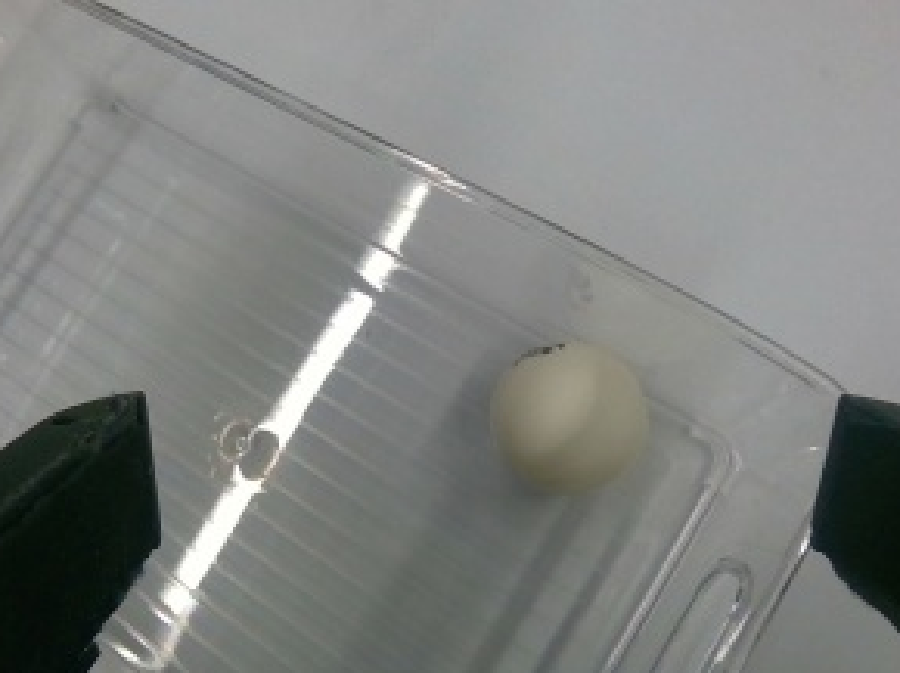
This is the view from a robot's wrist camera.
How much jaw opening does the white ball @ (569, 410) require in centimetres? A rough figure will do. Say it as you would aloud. four centimetres
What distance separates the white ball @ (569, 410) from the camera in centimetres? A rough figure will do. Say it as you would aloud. sixteen centimetres
